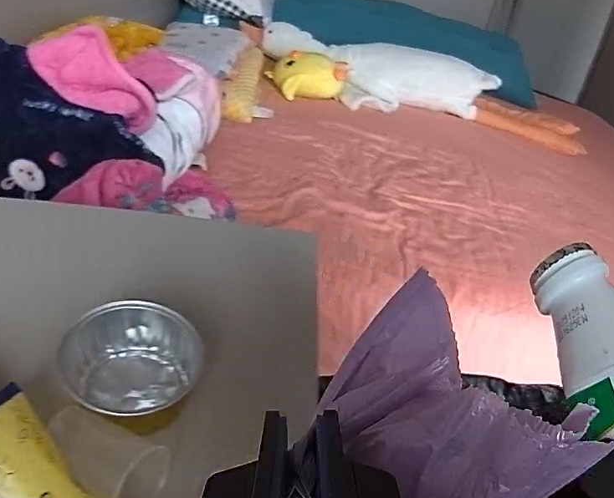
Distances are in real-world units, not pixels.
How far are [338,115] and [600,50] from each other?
8.219 ft

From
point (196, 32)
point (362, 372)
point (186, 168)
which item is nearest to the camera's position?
point (362, 372)

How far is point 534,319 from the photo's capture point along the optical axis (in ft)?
2.934

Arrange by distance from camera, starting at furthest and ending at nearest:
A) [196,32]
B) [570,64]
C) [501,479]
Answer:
[570,64] > [196,32] > [501,479]

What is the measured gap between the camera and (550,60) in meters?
3.775

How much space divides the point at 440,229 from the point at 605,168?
3.018 feet

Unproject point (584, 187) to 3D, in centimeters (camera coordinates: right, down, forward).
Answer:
(81.2, -20.2, 136.0)

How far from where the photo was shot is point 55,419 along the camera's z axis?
228 mm

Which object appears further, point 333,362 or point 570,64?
point 570,64

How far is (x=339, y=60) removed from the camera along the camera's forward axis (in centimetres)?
154.5

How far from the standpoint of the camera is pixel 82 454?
21.5 centimetres

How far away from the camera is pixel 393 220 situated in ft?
3.377

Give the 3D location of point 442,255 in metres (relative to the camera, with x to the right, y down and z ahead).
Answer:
(0.259, 0.009, 0.970)

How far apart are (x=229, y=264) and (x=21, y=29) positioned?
0.646 meters

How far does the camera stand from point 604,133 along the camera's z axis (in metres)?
1.839

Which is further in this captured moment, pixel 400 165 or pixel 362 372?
pixel 400 165

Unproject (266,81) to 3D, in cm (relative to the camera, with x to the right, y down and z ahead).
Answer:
(-12.1, -51.1, 150.6)

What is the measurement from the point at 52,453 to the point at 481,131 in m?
1.546

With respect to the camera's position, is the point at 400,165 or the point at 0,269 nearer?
the point at 0,269

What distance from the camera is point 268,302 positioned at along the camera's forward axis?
366 millimetres

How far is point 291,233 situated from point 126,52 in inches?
19.42

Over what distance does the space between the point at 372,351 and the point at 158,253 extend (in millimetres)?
278

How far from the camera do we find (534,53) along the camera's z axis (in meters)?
3.775
